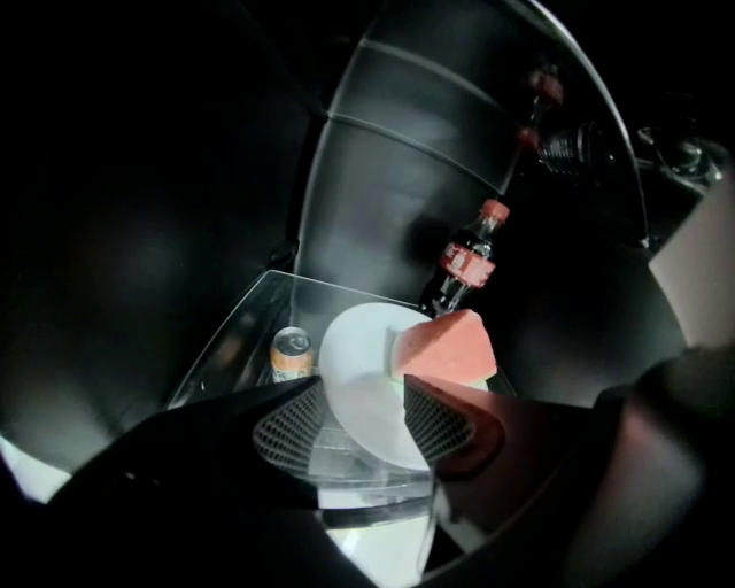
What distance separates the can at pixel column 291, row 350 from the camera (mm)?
224 mm
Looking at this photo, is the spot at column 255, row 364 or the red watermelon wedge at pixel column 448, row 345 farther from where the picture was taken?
The spot at column 255, row 364
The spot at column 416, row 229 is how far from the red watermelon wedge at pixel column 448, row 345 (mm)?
194 mm
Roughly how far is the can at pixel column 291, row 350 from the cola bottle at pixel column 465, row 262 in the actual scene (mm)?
247 mm
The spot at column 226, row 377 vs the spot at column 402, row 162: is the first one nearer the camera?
Yes
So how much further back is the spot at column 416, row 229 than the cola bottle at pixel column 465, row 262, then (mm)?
81 mm
